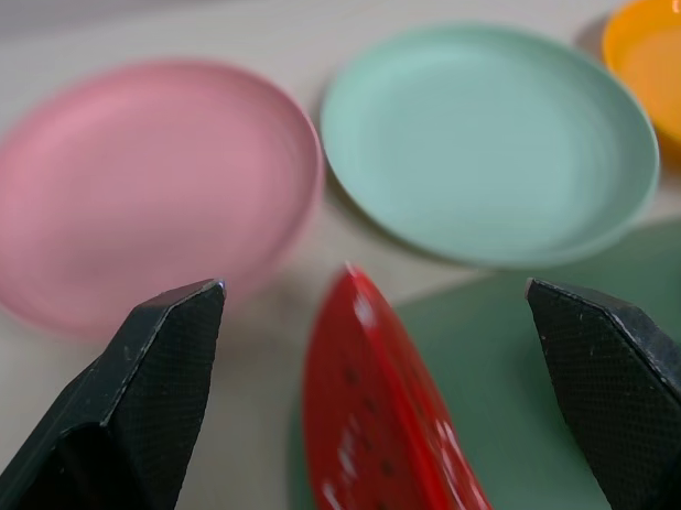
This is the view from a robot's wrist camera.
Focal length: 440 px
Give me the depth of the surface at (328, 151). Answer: Somewhere near 26.6cm.
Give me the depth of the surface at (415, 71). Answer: Somewhere near 32.4cm.
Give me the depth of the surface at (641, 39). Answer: Somewhere near 34.8cm.
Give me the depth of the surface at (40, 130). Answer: Somewhere near 27.0cm.
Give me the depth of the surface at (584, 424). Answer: Somewhere near 7.9cm.
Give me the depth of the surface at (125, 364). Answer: Somewhere near 6.3cm.
